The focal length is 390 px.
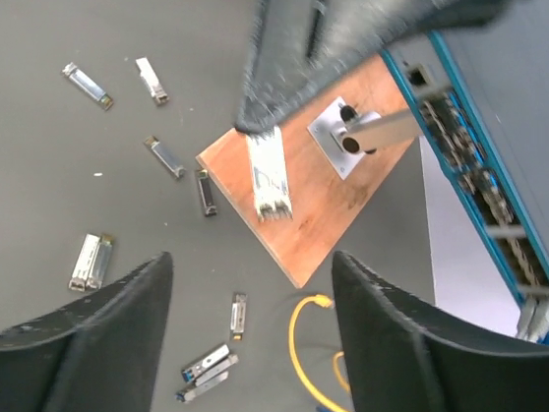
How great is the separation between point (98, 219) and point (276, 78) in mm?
314

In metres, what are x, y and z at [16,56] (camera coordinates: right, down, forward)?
(-0.258, -0.149, 0.373)

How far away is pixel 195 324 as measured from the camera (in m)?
0.435

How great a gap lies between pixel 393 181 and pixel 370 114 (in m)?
0.172

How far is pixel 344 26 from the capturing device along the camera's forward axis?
14.4 centimetres

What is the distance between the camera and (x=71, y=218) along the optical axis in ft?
1.241

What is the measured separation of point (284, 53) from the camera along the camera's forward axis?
14.6 centimetres

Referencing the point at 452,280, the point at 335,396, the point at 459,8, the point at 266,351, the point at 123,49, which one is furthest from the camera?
the point at 452,280

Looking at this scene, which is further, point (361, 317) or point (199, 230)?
point (199, 230)

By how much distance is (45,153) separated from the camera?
37.4 centimetres

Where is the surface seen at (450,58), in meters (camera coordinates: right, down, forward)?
(0.111, -0.093, 0.246)

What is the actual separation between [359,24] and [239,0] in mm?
472

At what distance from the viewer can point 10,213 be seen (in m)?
0.349

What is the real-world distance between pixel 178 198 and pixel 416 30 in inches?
13.42

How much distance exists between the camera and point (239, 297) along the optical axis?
1.541 feet

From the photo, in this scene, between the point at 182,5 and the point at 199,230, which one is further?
the point at 182,5

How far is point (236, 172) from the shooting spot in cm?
48.8
